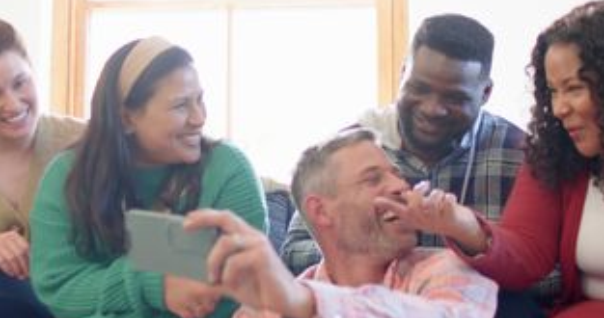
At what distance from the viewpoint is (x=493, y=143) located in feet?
6.74

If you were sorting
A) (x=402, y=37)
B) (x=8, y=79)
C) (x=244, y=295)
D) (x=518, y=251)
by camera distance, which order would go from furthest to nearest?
(x=402, y=37) → (x=8, y=79) → (x=518, y=251) → (x=244, y=295)

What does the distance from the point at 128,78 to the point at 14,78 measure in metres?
0.26

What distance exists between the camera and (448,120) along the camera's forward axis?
203cm

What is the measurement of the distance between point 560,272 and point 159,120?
71cm

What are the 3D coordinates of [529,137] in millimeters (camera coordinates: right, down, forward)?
(376, -35, 1791)

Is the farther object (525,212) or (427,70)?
(427,70)

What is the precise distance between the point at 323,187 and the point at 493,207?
544mm

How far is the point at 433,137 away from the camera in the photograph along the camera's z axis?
205 cm

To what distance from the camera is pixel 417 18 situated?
3.29 metres

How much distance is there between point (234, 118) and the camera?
3.48 metres

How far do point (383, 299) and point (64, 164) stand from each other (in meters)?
0.80

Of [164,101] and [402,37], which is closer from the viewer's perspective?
[164,101]

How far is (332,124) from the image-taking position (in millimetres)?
3443

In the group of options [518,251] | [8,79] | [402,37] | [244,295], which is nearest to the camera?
[244,295]

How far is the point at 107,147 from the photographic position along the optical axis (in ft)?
6.01

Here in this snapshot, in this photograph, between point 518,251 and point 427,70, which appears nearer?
point 518,251

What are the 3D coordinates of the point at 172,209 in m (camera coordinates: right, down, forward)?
(-0.22, 0.09, 1.84)

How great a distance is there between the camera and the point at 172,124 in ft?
6.02

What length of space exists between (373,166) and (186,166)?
438 millimetres

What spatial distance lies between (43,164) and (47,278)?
0.38 meters

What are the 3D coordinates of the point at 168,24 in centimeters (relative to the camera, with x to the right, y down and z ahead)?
(-44, -45, 355)

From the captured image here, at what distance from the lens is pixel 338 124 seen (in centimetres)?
344
